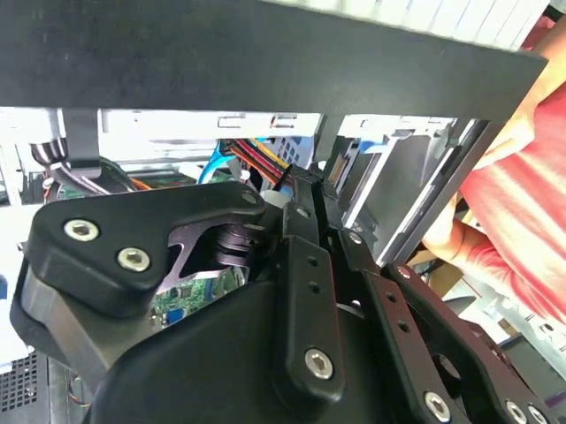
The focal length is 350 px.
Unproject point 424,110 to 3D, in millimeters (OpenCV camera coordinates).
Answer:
(68, -47, 166)

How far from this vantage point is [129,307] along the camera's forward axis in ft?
0.232

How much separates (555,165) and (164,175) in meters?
0.617

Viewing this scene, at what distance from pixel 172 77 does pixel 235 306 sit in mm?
69

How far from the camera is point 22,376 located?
10.07 inches

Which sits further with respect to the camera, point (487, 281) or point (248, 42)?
point (487, 281)

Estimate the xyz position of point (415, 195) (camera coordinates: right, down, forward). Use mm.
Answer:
(92, -10, 242)

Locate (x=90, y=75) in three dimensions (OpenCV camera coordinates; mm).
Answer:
(-51, -36, 93)

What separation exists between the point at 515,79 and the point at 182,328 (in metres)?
0.204

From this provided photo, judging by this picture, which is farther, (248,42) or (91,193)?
(91,193)

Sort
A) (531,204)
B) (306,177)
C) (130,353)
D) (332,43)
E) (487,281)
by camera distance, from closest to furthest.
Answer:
(130,353) → (332,43) → (306,177) → (531,204) → (487,281)

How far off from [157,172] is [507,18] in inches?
16.98

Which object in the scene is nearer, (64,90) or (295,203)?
(64,90)

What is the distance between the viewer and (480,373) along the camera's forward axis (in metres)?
0.088

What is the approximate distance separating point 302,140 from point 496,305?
8.671 ft

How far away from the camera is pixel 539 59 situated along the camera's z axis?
0.182m

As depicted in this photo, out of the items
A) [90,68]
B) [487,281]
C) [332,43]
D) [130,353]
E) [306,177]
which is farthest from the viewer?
[487,281]

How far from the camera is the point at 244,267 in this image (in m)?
0.118

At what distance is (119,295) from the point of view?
2.68 inches

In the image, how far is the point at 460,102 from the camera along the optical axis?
6.85 inches

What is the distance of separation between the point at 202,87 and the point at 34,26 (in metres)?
0.044

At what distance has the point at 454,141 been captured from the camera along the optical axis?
20.2 cm

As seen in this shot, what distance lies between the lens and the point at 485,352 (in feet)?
0.318
